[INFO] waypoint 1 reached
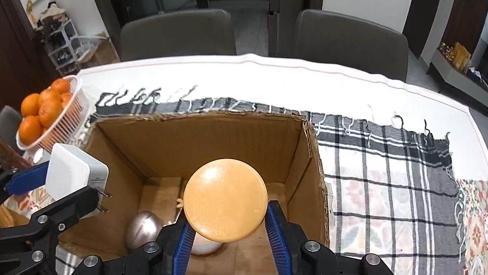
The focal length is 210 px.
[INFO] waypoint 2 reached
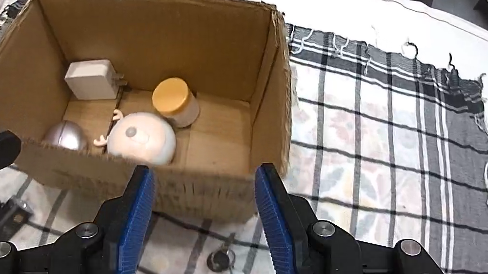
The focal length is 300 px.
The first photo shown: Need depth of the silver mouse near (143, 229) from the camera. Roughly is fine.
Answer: 25 centimeters
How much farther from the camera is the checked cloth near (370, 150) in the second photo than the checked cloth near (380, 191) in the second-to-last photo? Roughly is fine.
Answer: 5 centimeters
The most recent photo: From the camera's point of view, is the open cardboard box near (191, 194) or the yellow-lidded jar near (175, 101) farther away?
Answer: the yellow-lidded jar
